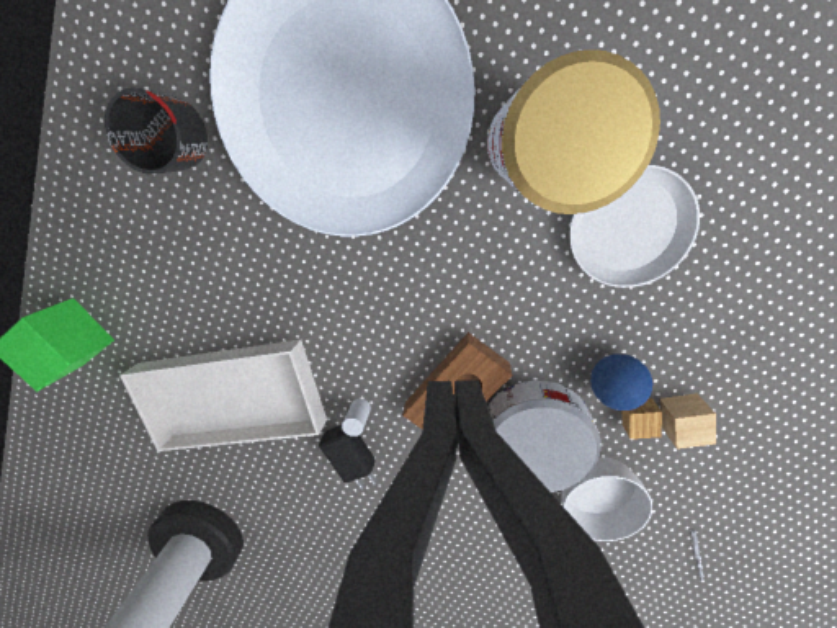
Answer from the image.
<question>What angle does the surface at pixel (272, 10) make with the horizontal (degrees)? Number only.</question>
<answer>26</answer>
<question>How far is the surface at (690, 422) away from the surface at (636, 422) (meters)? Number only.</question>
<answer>0.034</answer>
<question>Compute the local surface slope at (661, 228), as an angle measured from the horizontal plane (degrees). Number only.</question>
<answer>0</answer>
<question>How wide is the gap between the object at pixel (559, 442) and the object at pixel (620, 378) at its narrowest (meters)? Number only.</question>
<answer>0.012</answer>
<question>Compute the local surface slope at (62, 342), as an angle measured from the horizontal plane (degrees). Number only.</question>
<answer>89</answer>
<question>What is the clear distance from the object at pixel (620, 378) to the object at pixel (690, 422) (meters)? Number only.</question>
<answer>0.026</answer>
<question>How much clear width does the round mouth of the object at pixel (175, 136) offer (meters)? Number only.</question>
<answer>0.044</answer>
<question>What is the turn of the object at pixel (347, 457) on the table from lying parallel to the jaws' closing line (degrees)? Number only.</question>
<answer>63</answer>
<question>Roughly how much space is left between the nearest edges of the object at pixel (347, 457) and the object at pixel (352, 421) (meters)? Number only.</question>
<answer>0.008</answer>
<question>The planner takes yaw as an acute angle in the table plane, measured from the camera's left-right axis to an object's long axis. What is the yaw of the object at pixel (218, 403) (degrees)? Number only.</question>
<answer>11</answer>
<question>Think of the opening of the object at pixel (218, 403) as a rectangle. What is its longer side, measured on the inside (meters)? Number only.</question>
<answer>0.147</answer>
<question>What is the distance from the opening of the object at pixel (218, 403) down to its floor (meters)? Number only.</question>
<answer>0.019</answer>
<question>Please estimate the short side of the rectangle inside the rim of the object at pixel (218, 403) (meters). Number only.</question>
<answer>0.073</answer>
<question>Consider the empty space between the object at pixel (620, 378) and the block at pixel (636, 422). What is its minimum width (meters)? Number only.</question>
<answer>0.010</answer>
